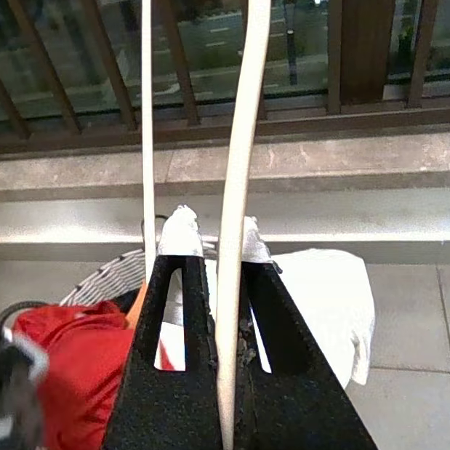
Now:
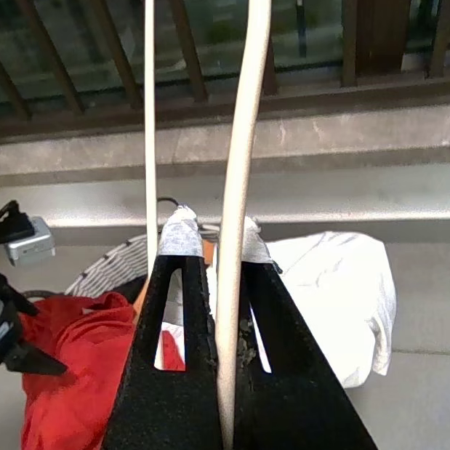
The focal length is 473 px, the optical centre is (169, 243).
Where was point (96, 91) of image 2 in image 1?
[92, 112]
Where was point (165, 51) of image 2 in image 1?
[160, 75]
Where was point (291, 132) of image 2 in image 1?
[279, 155]
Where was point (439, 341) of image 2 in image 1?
[419, 358]
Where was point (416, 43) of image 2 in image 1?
[397, 75]
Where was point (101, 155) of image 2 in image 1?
[96, 173]
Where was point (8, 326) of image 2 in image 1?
moved
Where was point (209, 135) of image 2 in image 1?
[200, 156]
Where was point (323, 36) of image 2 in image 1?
[311, 65]
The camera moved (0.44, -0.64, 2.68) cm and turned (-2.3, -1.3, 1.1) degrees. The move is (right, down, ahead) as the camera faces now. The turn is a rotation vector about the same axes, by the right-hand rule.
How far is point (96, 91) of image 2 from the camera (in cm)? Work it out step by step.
In image 1: (92, 112)
Lens distortion: small
Corrected for the turn = (92, 112) rotated by (2.3, 1.3, -1.1) degrees = (99, 93)
Shift in x = 99 − 96 = 3 px, too small to triangulate
Estimated depth ≈ 91.4 cm
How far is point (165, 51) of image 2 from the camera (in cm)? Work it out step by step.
In image 1: (160, 75)
Lens distortion: small
Corrected for the turn = (160, 75) rotated by (2.3, 1.3, -1.1) degrees = (167, 53)
Shift in x = 167 − 165 = 2 px, too small to triangulate
Estimated depth ≈ 81.5 cm
